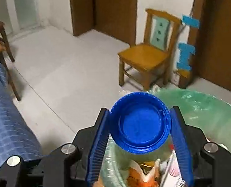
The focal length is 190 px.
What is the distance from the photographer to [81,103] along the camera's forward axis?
4.402ft

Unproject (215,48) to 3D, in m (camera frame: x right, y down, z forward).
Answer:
(0.740, -0.324, 1.234)

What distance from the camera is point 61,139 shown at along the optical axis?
1.13 metres

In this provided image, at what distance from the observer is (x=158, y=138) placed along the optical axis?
0.388ft

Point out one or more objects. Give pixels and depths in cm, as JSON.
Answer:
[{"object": "round blue lid", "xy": [140, 122], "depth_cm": 12.3}, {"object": "green bag", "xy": [215, 120], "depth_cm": 32.6}, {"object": "small yellow chair", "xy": [151, 53], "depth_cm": 124.4}, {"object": "orange wrapper", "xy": [145, 181], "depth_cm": 28.9}]

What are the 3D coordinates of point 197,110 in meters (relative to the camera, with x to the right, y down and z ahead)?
(0.157, 0.037, 0.338)

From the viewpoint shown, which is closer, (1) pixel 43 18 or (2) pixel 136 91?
(2) pixel 136 91

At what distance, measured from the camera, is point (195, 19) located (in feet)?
3.30

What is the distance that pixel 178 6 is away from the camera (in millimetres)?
1055

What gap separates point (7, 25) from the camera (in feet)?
6.47

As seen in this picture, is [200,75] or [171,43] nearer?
[171,43]

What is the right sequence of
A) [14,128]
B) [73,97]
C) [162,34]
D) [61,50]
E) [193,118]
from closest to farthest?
[14,128]
[193,118]
[162,34]
[73,97]
[61,50]

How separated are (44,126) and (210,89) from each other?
1.27 m

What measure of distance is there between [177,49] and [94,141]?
4.130 feet

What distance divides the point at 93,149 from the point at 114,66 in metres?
1.58

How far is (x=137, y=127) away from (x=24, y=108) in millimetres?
1383

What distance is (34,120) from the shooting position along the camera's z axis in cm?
123.0

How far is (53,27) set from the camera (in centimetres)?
229.5
